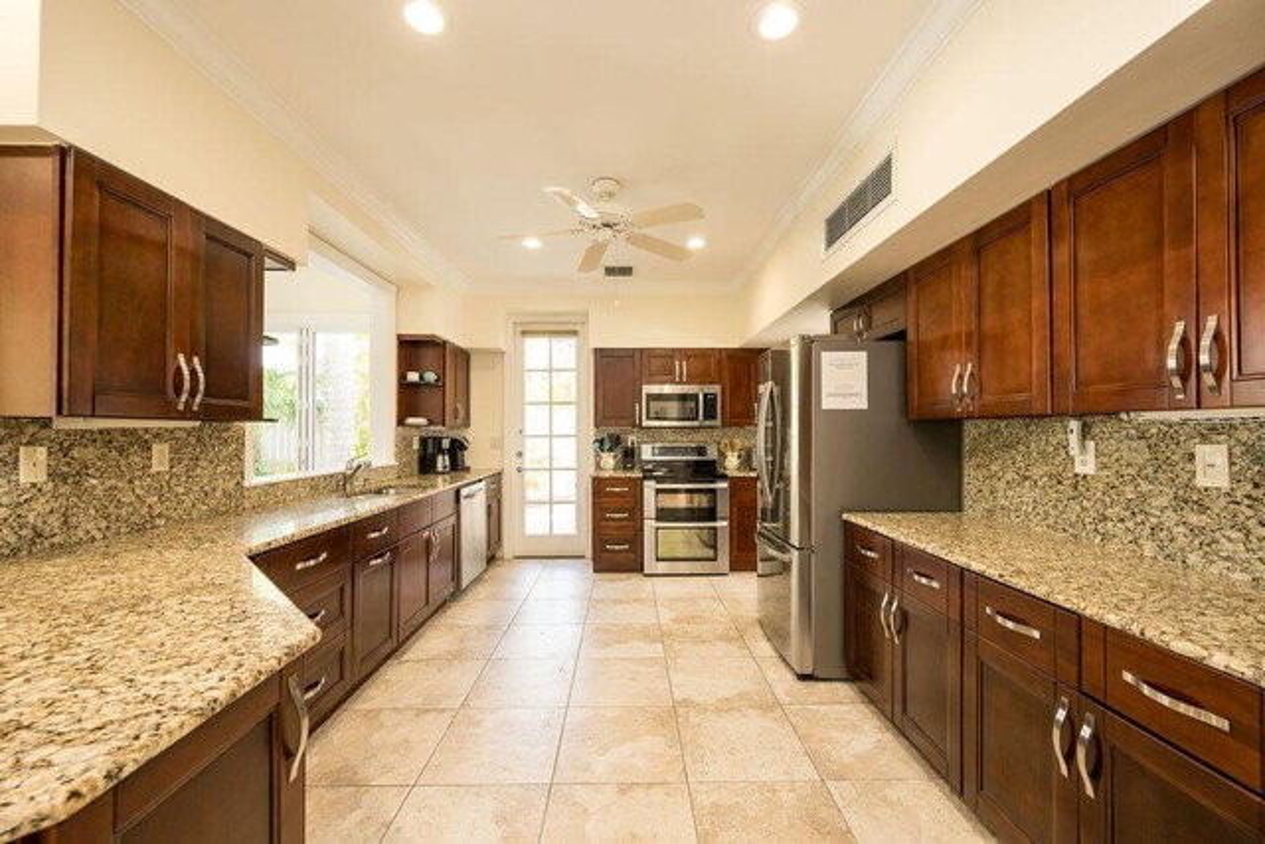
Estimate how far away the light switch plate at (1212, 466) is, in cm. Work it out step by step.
Endpoints: (1212, 443), (1212, 489)
Actual span ≈ 13.1 cm
Span in the image = 489 - 443 = 46 px
Focal length ≈ 540 px
Distance from the camera = focal length · actual span / span in the image = 540 · 13.1 / 46 = 153.8 cm
